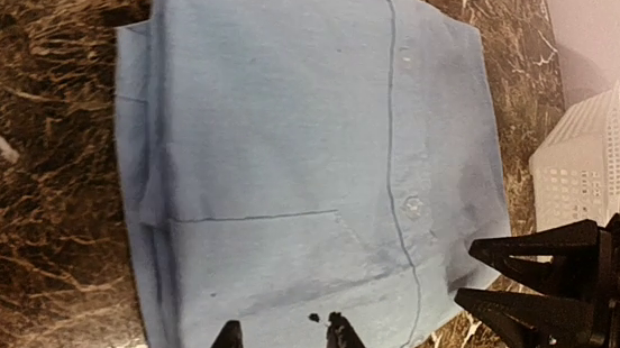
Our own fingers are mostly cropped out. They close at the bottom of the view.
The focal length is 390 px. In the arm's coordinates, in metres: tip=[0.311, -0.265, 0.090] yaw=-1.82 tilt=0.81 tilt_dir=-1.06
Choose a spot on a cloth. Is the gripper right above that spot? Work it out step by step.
Cloth: at (306, 134)
Where the gripper would land: (202, 288)
Gap right in the picture ≈ 0.051 m
Gap up in the picture ≈ 0.060 m
Picture right, in the arm's axes = (cos(yaw), sin(yaw)) = (cos(-1.82), sin(-1.82)) = (-0.247, -0.969)
Picture up, in the arm's axes = (-sin(yaw), cos(yaw)) = (0.969, -0.247)
Move = gap right · picture right + gap up · picture up = 0.051 · (-0.247, -0.969) + 0.060 · (0.969, -0.247) = (0.046, -0.064) m
Target = tip + move = (0.311, -0.265) + (0.046, -0.064) = (0.357, -0.329) m
Distance to move = √(0.046² + (-0.064)²) = 0.079 m
Lined up (within 0.02 m)? 0.079 ≥ 0.02, so no
